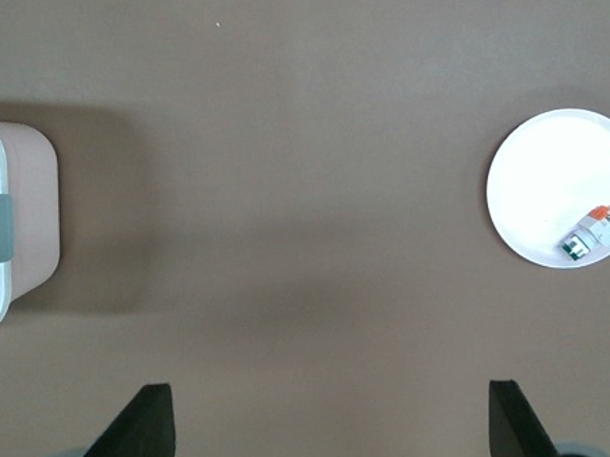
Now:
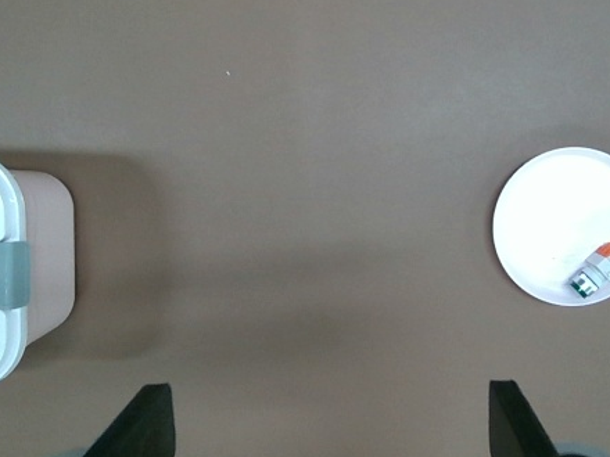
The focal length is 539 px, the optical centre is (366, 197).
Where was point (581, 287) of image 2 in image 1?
[573, 249]
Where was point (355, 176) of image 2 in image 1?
[348, 134]
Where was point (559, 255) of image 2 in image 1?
[552, 218]
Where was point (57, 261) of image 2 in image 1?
[41, 216]
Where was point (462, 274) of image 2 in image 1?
[454, 236]
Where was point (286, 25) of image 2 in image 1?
out of view
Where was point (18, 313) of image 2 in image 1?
[2, 268]
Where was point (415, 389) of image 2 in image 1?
[404, 349]
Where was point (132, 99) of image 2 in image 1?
[117, 49]
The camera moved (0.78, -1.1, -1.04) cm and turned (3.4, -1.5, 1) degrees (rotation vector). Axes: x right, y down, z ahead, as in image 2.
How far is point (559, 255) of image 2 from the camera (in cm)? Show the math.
Match in image 1: (552, 218)
Lens distortion: small
Without the rotation = (552, 218) rotated by (-3.4, 1.5, -1) degrees = (569, 247)
Parallax in x = 569 - 559 = 10 px
Pixels from centre = 569 - 366 = 203 px
Depth = (focal length · move right - pixels from centre · move ahead) / parallax = (539 · 0.78 - 203 · (-1.04)) / 10 = (420.42 - (-211.12)) / 10 = 631.54 / 10 = 63.2 cm
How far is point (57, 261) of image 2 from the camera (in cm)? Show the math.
Match in image 1: (41, 216)
Lens distortion: small
Without the rotation = (41, 216) rotated by (-3.4, 1.5, -1) degrees = (59, 253)
Parallax in y = 253 - 261 = -8 px, too small to triangulate
Depth ≈ 61.1 cm
